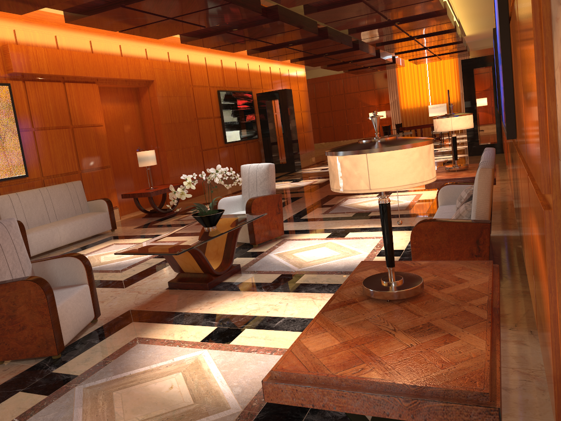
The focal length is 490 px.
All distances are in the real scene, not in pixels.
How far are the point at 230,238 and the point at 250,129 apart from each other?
9.96 meters

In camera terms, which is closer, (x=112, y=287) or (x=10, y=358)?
(x=10, y=358)

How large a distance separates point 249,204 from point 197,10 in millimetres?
3360

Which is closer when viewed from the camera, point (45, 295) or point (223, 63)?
point (45, 295)

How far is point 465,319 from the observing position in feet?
5.92

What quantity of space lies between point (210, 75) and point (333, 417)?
11.5 meters

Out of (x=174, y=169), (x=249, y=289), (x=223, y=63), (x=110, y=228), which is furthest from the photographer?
(x=223, y=63)

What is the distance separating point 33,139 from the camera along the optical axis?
25.8 feet

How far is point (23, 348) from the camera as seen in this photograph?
3.35 meters

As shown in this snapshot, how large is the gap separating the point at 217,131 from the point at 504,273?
32.8ft

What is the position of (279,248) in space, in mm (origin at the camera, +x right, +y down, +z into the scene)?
(-10, 673, 5679)

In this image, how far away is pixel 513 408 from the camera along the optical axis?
222cm

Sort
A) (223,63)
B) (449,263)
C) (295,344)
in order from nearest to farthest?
(295,344)
(449,263)
(223,63)

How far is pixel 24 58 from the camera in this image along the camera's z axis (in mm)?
7607

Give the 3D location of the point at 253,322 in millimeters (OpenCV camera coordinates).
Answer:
(-201, 973, 3592)

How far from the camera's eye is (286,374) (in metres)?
1.59

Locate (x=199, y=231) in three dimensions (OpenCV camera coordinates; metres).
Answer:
(-0.80, 0.39, 4.78)

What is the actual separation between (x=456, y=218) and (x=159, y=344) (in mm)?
2305

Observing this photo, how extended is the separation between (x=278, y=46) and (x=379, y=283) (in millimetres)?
10529

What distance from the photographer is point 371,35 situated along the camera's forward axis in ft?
38.3

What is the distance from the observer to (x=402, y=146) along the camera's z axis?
1.87m

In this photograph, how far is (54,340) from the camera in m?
3.33

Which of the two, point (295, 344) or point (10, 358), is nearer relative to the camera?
point (295, 344)
